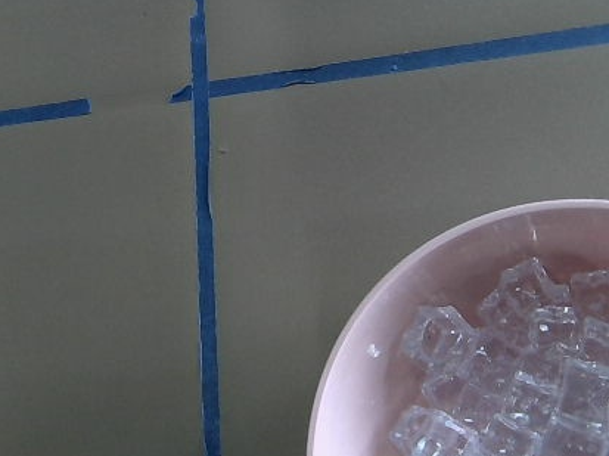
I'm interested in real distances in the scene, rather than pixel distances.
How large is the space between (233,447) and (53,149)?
0.208m

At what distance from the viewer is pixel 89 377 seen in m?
0.401

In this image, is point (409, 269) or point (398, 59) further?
point (398, 59)

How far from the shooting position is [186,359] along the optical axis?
1.273 feet

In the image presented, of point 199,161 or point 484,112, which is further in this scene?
point 199,161

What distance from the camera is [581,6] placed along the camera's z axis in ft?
1.152

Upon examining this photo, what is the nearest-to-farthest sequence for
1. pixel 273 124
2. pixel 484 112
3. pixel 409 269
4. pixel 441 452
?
pixel 409 269 < pixel 441 452 < pixel 484 112 < pixel 273 124

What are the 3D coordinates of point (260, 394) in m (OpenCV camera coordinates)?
(-0.024, 0.090, 0.376)

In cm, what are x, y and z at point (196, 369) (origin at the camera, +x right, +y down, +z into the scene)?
(-6.0, 7.9, 38.6)

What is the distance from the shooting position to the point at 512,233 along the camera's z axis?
27.3cm

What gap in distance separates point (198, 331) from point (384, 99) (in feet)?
0.545

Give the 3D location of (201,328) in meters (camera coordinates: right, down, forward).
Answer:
(-0.058, 0.056, 0.387)

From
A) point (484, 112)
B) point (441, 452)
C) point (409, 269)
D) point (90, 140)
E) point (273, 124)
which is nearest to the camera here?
point (409, 269)

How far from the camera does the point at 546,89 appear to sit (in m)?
0.352

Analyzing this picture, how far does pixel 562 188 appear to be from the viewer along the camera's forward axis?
347 millimetres

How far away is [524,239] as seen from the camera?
28.0 cm

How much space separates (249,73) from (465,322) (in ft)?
0.610

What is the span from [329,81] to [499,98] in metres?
0.093

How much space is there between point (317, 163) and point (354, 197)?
2.8 cm

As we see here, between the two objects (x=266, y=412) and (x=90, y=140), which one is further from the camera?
(x=90, y=140)

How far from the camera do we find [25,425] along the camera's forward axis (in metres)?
0.409

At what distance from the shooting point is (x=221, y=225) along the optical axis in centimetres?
38.9

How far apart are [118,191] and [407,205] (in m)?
0.171
